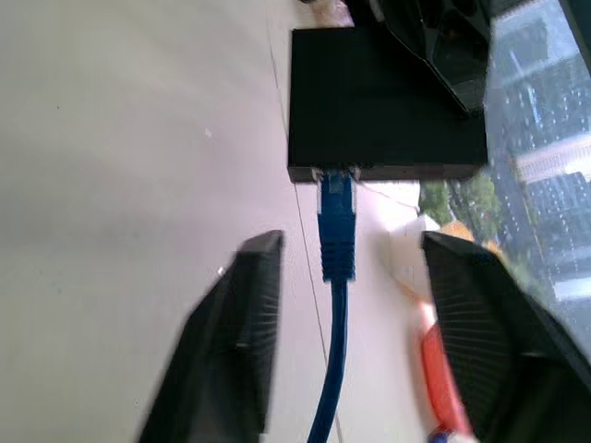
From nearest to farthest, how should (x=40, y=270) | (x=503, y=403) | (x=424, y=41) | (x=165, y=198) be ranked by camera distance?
1. (x=503, y=403)
2. (x=424, y=41)
3. (x=40, y=270)
4. (x=165, y=198)

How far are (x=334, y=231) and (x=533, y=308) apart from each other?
0.05 metres

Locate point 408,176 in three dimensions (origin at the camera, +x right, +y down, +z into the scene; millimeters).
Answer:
(35, -13, 108)

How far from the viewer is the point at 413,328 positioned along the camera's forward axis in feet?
1.45

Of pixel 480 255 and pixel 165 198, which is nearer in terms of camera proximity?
pixel 480 255

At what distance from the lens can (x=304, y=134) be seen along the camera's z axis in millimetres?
105

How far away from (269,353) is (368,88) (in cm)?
7.5

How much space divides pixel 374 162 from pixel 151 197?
0.476 feet

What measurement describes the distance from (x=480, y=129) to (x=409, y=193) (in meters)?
0.42

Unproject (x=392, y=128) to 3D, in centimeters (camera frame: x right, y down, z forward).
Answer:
(2.8, -2.6, 10.1)

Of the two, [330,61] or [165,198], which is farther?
[165,198]

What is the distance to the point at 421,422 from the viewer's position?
1.219ft

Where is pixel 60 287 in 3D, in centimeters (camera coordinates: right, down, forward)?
(-9.6, 2.8, 15.0)

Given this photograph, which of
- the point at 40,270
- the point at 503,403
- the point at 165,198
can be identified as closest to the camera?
the point at 503,403

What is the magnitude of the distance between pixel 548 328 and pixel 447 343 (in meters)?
0.02

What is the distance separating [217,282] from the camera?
76 millimetres

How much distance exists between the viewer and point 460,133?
0.10 meters

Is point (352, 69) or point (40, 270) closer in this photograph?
point (352, 69)

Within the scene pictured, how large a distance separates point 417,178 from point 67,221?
148 mm

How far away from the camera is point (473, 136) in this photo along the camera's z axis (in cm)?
9.9

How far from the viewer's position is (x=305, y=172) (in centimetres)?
10.7

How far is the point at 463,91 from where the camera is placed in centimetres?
9.9

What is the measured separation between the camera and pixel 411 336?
42.9 cm
